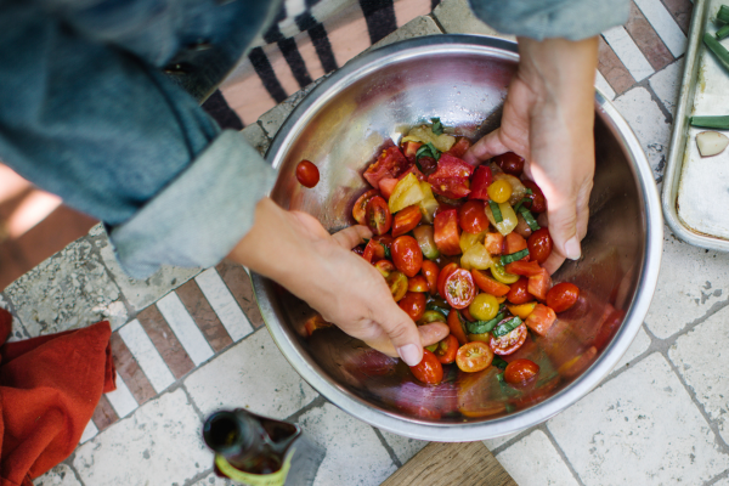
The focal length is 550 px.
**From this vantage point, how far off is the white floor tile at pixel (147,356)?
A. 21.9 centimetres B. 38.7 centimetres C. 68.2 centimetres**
C

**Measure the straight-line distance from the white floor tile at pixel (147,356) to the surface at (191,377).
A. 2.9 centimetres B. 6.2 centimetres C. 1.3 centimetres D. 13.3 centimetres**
B

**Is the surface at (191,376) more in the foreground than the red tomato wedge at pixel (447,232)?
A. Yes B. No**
B

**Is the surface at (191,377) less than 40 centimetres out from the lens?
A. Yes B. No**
B

